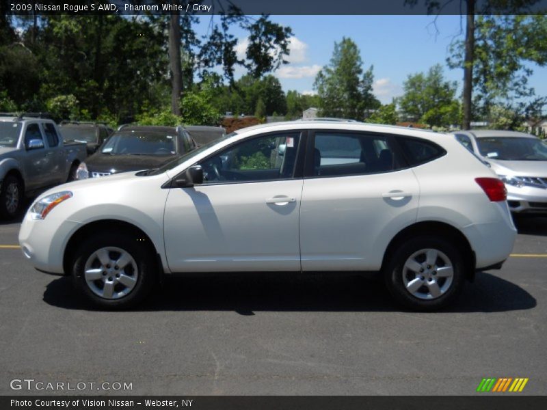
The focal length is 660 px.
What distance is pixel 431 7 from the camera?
2442 centimetres

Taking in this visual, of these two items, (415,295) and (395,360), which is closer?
(395,360)

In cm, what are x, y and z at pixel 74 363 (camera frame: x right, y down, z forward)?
(-146, 116, 484)

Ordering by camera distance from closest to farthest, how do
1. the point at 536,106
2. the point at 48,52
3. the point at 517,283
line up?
the point at 517,283, the point at 536,106, the point at 48,52

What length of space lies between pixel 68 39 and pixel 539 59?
3597cm

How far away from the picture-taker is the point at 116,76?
155 ft

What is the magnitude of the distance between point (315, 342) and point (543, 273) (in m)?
3.91

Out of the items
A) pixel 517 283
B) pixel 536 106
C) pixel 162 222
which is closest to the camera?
pixel 162 222

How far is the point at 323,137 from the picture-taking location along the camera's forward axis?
6277mm

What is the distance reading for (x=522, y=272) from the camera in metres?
8.05

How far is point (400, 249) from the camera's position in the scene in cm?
612

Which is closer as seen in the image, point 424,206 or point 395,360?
point 395,360

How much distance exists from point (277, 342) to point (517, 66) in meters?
22.2

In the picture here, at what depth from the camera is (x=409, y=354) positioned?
5.18m

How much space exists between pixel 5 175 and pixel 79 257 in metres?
6.27

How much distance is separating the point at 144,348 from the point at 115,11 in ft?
84.8

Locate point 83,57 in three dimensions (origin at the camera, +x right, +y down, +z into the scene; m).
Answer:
(-14.47, -11.29, 50.22)

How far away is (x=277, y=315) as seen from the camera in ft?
20.1

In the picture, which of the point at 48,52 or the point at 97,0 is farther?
the point at 48,52

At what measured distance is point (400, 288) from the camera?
242 inches

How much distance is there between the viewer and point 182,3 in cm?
2577

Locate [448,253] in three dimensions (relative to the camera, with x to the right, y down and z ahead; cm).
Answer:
(162, 45, 612)

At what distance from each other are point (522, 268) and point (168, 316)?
4687 millimetres
